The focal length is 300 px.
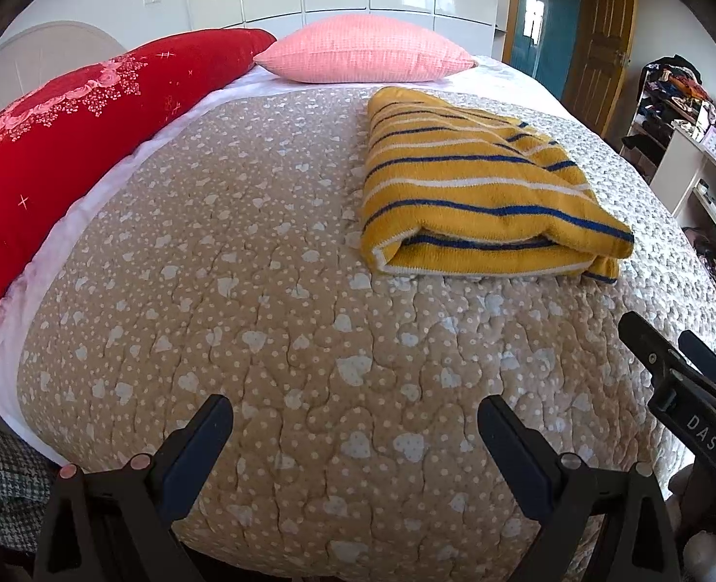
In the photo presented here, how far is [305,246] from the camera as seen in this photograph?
0.683 feet

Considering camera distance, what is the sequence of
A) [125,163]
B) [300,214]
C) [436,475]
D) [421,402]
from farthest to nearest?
[125,163], [300,214], [421,402], [436,475]

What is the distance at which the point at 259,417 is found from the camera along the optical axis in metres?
0.14

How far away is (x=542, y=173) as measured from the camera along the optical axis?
0.515 ft

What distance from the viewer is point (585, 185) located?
17.4cm

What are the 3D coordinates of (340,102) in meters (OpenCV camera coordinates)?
(-0.028, -0.314, 0.429)

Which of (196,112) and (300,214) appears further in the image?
(196,112)

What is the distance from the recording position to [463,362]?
6.00 inches

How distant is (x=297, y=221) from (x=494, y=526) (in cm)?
23.8

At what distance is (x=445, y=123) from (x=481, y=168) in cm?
7.0

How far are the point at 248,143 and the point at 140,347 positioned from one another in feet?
0.96

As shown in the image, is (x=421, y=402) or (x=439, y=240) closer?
(x=421, y=402)

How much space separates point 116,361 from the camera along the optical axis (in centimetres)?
14.6

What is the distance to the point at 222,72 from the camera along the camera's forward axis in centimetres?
55.8

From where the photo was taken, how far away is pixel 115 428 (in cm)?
12.1

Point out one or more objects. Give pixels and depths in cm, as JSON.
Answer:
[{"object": "yellow striped sweater", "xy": [475, 193], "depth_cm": 16.1}, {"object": "pink pillow", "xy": [362, 56], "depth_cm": 44.1}]

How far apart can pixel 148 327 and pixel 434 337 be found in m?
0.18

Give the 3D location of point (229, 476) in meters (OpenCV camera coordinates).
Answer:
(-0.064, 0.090, 0.118)
